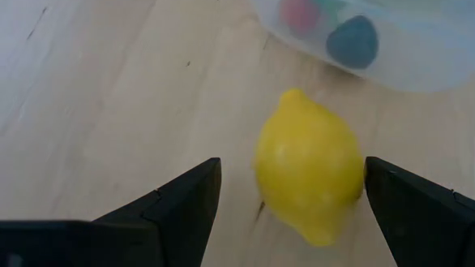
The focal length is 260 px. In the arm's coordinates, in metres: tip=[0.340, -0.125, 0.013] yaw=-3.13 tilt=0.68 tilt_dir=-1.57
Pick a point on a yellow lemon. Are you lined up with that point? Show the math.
Yellow lemon: pixel (308, 165)
Where the gripper would land, going straight down: (285, 169)
Gap right in the image ≈ 0.006 m
Gap up in the image ≈ -0.002 m
Image right, in the arm's axes = (cos(yaw), sin(yaw)) = (cos(-3.13), sin(-3.13)) = (-1.000, -0.012)
Image up, in the arm's axes = (-sin(yaw), cos(yaw)) = (0.012, -1.000)
Move = gap right × image right + gap up × image up = 0.006 × (-1.000, -0.012) + (-0.002) × (0.012, -1.000) = (-0.006, 0.002) m
Goal = tip + move = (0.340, -0.125) + (-0.006, 0.002) = (0.334, -0.123) m
Length of the move = √((-0.006)² + 0.002²) = 0.006 m
Lined up (within 0.02 m)? 0.006 < 0.02, so yes
